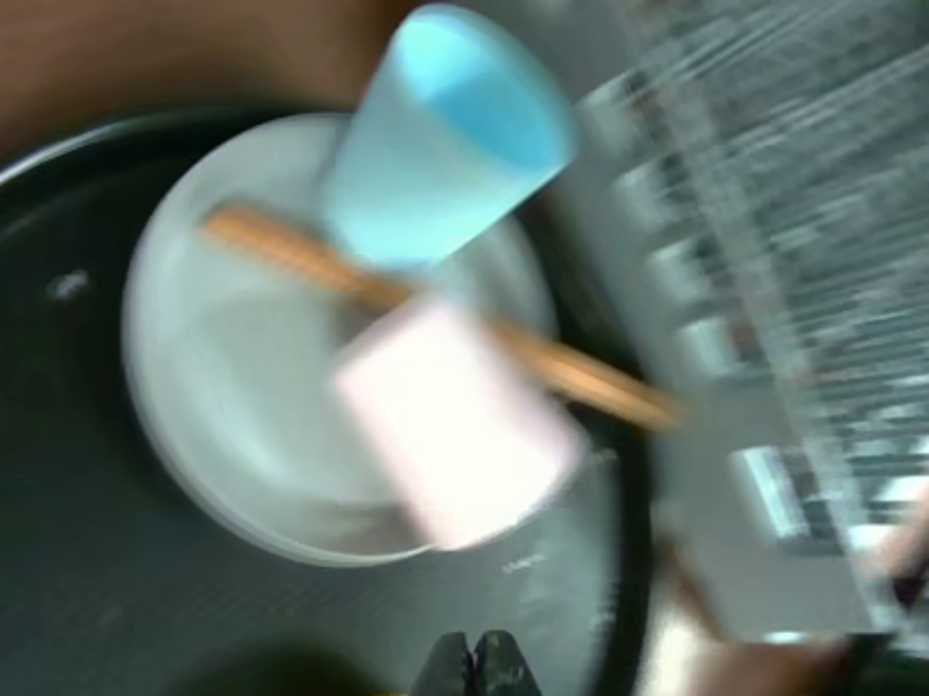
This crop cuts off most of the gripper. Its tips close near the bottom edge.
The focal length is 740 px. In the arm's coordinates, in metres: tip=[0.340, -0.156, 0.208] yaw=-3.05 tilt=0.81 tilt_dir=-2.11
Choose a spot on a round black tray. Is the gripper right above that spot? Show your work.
Round black tray: pixel (44, 654)
Where the gripper would land: (174, 579)
Offset right in the picture ≈ -0.041 m
Offset up in the picture ≈ -0.024 m
Picture right, in the arm's axes = (cos(yaw), sin(yaw)) = (cos(-3.05), sin(-3.05)) = (-0.996, -0.091)
Picture up, in the arm's axes = (-sin(yaw), cos(yaw)) = (0.091, -0.996)
Move = offset right · picture right + offset up · picture up = -0.041 · (-0.996, -0.091) + (-0.024) · (0.091, -0.996) = (0.039, 0.028) m
Goal = tip + move = (0.340, -0.156) + (0.039, 0.028) = (0.379, -0.128) m
Distance to move = √(0.039² + 0.028²) = 0.048 m
Lined up (within 0.02 m)? 0.048 ≥ 0.02, so no
